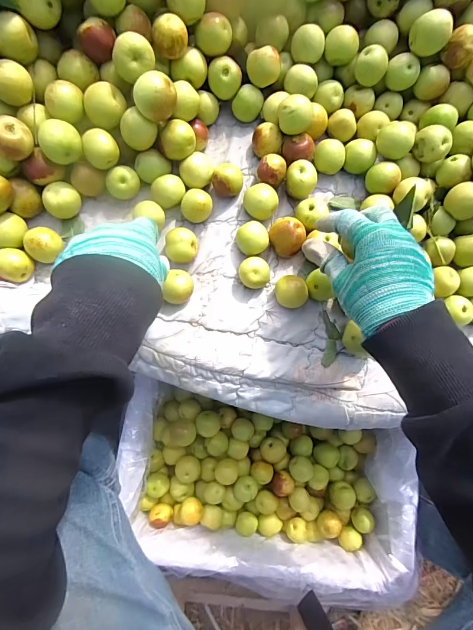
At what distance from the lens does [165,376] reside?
37.8cm

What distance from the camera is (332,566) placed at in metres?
0.48

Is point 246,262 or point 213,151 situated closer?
point 246,262

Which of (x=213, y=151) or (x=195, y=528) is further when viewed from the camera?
(x=195, y=528)

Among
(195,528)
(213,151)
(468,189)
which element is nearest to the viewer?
(468,189)

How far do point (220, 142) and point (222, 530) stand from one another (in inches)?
21.58

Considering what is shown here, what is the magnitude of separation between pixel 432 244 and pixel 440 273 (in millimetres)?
33

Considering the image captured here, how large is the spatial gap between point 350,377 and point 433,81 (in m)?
0.34

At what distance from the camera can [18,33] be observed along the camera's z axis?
0.32m

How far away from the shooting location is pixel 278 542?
0.53 m

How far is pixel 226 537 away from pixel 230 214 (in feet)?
1.50

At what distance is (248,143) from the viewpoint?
16.15 inches

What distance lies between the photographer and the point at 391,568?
1.572 feet

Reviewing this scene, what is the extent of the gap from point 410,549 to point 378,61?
608 millimetres

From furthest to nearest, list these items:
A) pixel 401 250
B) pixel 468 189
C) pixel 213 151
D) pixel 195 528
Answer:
pixel 195 528
pixel 213 151
pixel 468 189
pixel 401 250

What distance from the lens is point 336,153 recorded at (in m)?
0.39

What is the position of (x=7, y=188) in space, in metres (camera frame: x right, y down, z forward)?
(-0.227, -0.126, 0.346)

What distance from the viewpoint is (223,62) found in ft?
1.24

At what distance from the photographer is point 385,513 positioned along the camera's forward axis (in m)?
0.52

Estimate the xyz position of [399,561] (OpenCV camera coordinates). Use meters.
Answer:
(0.224, 0.338, 0.478)

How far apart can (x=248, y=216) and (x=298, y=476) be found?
0.39 m

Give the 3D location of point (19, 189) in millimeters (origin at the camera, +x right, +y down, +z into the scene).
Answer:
(-226, -131, 363)

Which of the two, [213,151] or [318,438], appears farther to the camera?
[318,438]
